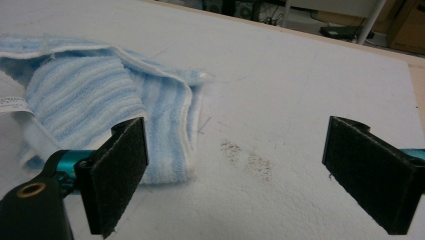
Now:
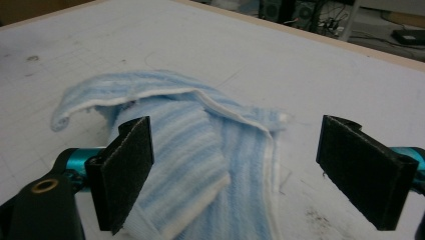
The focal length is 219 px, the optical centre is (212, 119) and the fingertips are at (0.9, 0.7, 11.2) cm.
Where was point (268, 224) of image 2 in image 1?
[182, 149]
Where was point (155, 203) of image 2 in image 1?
[72, 136]
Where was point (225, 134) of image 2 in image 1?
[146, 87]
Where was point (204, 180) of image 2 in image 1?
[120, 114]
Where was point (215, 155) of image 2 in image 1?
[130, 96]
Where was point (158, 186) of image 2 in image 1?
[75, 122]
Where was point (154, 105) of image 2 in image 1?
[70, 59]
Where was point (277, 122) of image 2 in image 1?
[196, 78]
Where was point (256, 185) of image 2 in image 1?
[174, 124]
